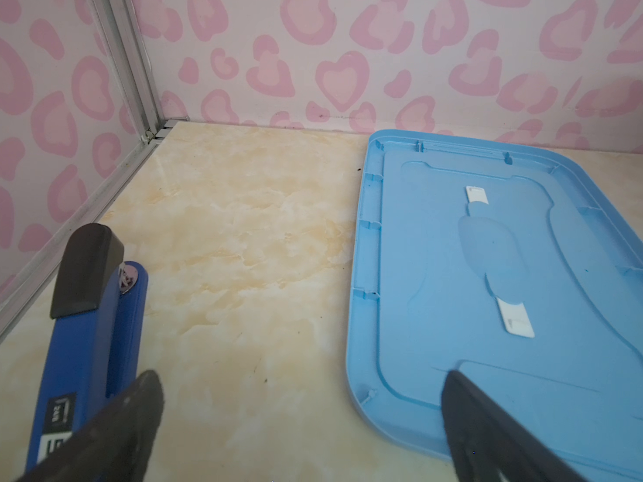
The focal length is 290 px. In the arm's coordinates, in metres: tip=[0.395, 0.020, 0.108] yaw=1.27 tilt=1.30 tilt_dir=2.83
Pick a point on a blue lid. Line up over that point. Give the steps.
Blue lid: at (525, 298)
Going straight down, the gripper lands at: (289, 463)
Offset right in the image: about 0.184 m
Offset up in the image: about 0.094 m
Image right, in the arm's axes = (cos(yaw), sin(yaw)) = (cos(1.27), sin(1.27)) = (0.296, 0.955)
Image up, in the arm's axes = (-sin(yaw), cos(yaw)) = (-0.955, 0.296)
Move = offset right * image right + offset up * image up = 0.184 * (0.296, 0.955) + 0.094 * (-0.955, 0.296) = (-0.035, 0.204) m
Goal = tip + move = (0.395, 0.020) + (-0.035, 0.204) = (0.360, 0.224) m
Distance to move = sqrt((-0.035)^2 + 0.204^2) = 0.207 m
Lined up before moving (within 0.02 m)? 0.207 >= 0.02, so no
